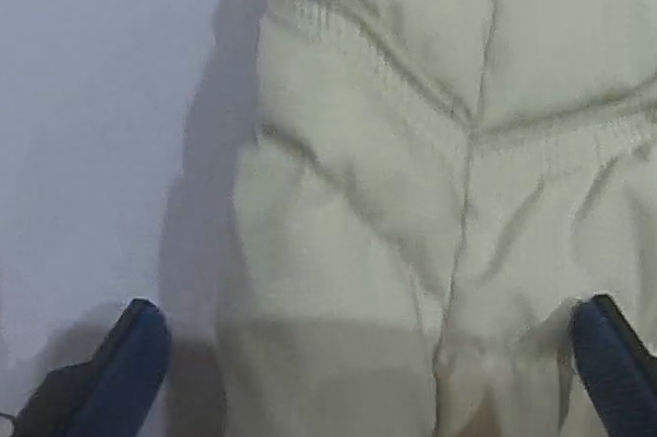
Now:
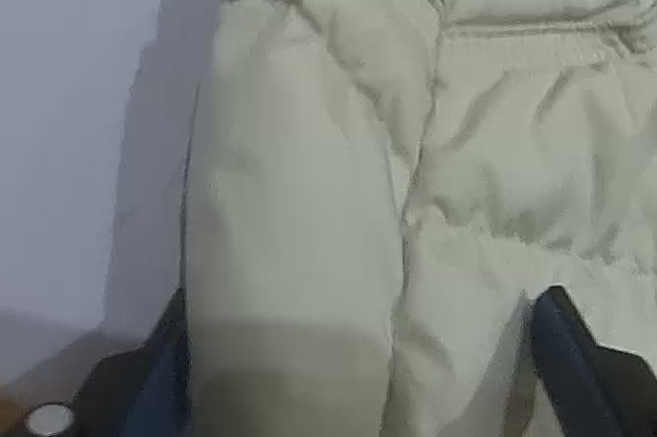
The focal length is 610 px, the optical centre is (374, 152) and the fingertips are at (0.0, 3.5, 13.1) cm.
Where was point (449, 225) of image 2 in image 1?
[484, 359]
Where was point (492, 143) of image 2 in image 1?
[528, 264]
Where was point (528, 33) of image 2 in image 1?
[565, 130]
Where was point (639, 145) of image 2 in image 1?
out of view
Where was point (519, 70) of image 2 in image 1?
[556, 174]
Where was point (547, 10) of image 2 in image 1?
[584, 98]
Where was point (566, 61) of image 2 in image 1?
[607, 152]
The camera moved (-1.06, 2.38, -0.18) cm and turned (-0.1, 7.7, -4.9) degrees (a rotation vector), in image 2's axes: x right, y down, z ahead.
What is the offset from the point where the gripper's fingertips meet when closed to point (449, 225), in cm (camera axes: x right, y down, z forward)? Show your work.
Same point in image 1: (484, 359)
Lens distortion: small
Without the rotation = (484, 359) rotated by (0.1, -7.7, 4.9) degrees = (383, 360)
Disparity in y = 360 - 225 = 135 px
Pixels from centre = 360 - 152 = 208 px
Depth = (focal length × move down - pixels from centre × move ahead) / disparity = (610 × 2.38 - 208 × (-0.18)) / 135 = (1451.8 - (-37.44)) / 135 = 1489.24 / 135 = 11.0 cm
Right of the camera = (x - centre x) × depth / focal length = (449 - 374) × 11.0 / 610 = 1.4 cm
Down from the camera = (y - centre y) × depth / focal length = (225 - 152) × 11.0 / 610 = 1.3 cm
Offset = (right, down, depth) - fingertips = (1.4, 1.3, 11.0) - (0.0, 3.5, 13.1) = (1.4, -2.2, -2.1) cm
Between the fingers? no
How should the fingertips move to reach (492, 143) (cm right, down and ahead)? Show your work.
Same point in image 1: (528, 264)
Lens distortion: small
Without the rotation = (528, 264) rotated by (0.1, -7.7, 4.9) degrees = (433, 269)
Disparity in y = 269 - 143 = 126 px
Pixels from centre = 269 - 152 = 117 px
Depth = (focal length × move down - pixels from centre × move ahead) / disparity = (610 × 2.38 - 117 × (-0.18)) / 126 = (1451.8 - (-21.06)) / 126 = 1472.86 / 126 = 11.7 cm
Right of the camera = (x - centre x) × depth / focal length = (492 - 374) × 11.7 / 610 = 2.3 cm
Down from the camera = (y - centre y) × depth / focal length = (143 - 152) × 11.7 / 610 = -0.2 cm
Offset = (right, down, depth) - fingertips = (2.3, -0.2, 11.7) - (0.0, 3.5, 13.1) = (2.3, -3.7, -1.4) cm
Between the fingers? no
